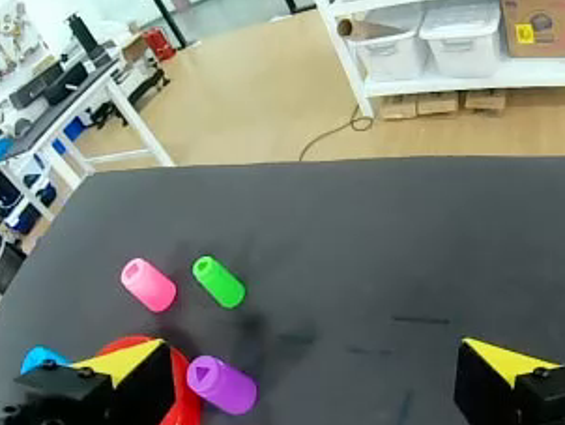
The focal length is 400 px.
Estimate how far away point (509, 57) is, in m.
1.39
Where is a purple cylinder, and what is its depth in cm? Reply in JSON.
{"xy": [214, 381], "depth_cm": 26.0}
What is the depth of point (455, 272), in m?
0.31
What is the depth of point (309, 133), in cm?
186.7
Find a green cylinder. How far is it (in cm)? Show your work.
Position in the image: (210, 272)
Opposite edges: (197, 260), (240, 303)
Size in the image = sqrt((240 - 197)^2 + (303 - 260)^2) = 61 px
True size ≈ 5.7 cm
Depth = focal length * true size / size in the image = 400 * 5.7 / 61 = 37.4 cm
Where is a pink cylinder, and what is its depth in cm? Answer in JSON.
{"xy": [148, 285], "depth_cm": 38.2}
